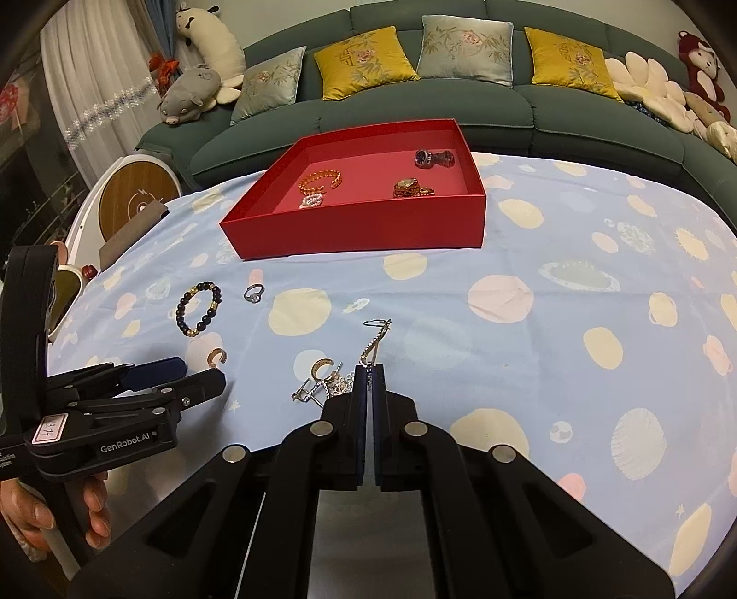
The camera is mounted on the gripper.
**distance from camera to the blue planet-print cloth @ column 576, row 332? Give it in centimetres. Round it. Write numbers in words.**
fifteen centimetres

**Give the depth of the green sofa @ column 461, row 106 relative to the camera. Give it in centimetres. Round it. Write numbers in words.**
sixty-eight centimetres

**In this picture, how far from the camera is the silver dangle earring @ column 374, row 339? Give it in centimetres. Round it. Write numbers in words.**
eighteen centimetres

